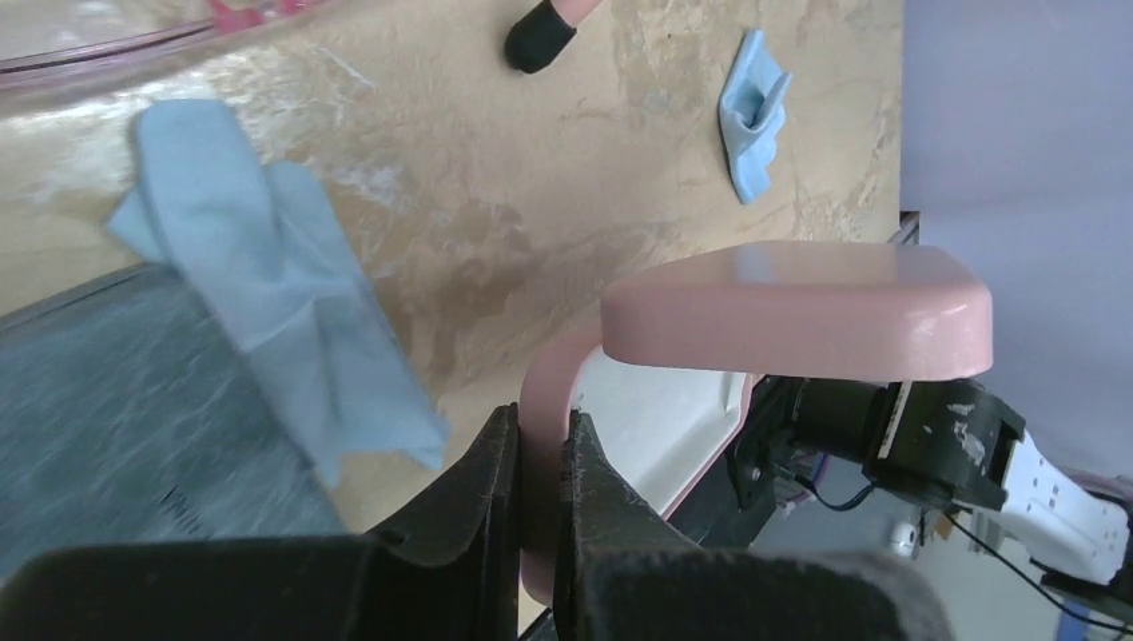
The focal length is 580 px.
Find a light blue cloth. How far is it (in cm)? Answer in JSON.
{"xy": [752, 114], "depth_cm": 35.7}
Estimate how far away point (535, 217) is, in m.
0.26
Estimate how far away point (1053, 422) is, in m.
0.62
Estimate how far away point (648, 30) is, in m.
0.29
